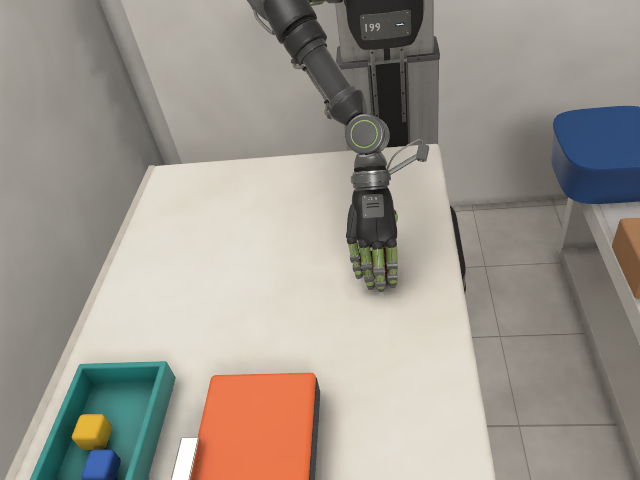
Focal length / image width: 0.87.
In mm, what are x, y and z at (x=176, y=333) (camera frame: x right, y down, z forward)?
(-236, 154, 918)

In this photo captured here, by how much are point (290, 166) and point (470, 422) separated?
0.673 m

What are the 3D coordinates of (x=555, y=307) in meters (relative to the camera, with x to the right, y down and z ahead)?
(0.757, 0.217, 1.797)

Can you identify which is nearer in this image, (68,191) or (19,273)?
(19,273)

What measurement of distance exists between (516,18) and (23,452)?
1661 millimetres

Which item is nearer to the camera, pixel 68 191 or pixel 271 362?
pixel 271 362

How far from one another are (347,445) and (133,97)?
174.6cm

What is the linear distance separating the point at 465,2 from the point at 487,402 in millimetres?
1172

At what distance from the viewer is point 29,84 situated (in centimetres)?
149.4

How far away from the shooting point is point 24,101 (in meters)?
1.469

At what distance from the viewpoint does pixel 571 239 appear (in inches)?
73.41

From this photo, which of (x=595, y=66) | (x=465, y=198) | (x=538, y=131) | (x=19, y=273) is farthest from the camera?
(x=465, y=198)

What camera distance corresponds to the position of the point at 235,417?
732 millimetres

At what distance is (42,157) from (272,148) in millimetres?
799

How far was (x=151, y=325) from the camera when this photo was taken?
93.8 cm

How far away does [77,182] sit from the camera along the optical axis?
169.5cm

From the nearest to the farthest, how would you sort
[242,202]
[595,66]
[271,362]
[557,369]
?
[271,362]
[242,202]
[557,369]
[595,66]

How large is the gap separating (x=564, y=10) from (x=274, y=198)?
1.140m

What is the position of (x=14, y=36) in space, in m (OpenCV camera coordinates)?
(-0.789, -0.526, 1.445)

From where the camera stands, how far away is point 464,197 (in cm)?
217.4

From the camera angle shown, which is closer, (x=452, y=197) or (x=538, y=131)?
(x=538, y=131)

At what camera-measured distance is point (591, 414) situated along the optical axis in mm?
1528

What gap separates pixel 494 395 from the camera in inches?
63.25
